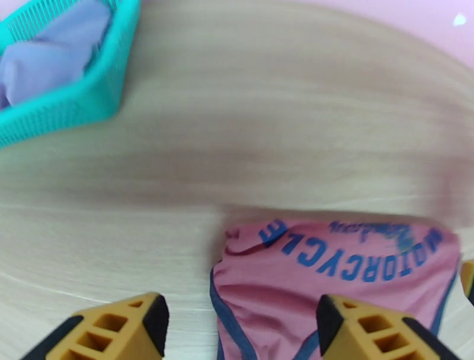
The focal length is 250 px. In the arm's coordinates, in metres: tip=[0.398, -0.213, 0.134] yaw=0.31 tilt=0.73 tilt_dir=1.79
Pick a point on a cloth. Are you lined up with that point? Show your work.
Cloth: at (272, 275)
Where the gripper would land if it went straight down: (231, 278)
Error right in the image ≈ 0.032 m
Error up in the image ≈ 0.001 m
Image right, in the arm's axes = (cos(yaw), sin(yaw)) = (cos(0.31), sin(0.31)) = (0.952, 0.305)
Image up, in the arm's axes = (-sin(yaw), cos(yaw)) = (-0.305, 0.952)
Move = error right * image right + error up * image up = 0.032 * (0.952, 0.305) + 0.001 * (-0.305, 0.952) = (0.030, 0.011) m
Goal = tip + move = (0.398, -0.213) + (0.030, 0.011) = (0.428, -0.202) m
Length of the move = sqrt(0.030^2 + 0.011^2) = 0.032 m
Lined up (within 0.02 m)? 0.032 >= 0.02, so no
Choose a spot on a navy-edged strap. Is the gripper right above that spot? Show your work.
Navy-edged strap: at (226, 317)
Where the gripper would land if it went straight down: (231, 278)
Error right in the image ≈ -0.004 m
Error up in the image ≈ -0.033 m
Image right, in the arm's axes = (cos(yaw), sin(yaw)) = (cos(0.31), sin(0.31)) = (0.952, 0.305)
Image up, in the arm's axes = (-sin(yaw), cos(yaw)) = (-0.305, 0.952)
Move = error right * image right + error up * image up = -0.004 * (0.952, 0.305) + (-0.033) * (-0.305, 0.952) = (0.006, -0.033) m
Goal = tip + move = (0.398, -0.213) + (0.006, -0.033) = (0.404, -0.246) m
Length of the move = sqrt(0.006^2 + (-0.033)^2) = 0.034 m
Lined up (within 0.02 m)? 0.034 >= 0.02, so no
